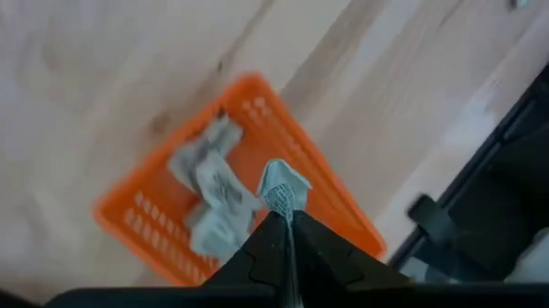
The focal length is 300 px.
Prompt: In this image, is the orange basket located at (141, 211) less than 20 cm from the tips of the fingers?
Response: yes

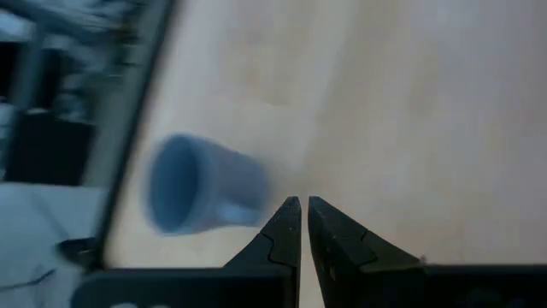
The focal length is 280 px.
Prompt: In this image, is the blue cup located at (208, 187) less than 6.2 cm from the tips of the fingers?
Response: no

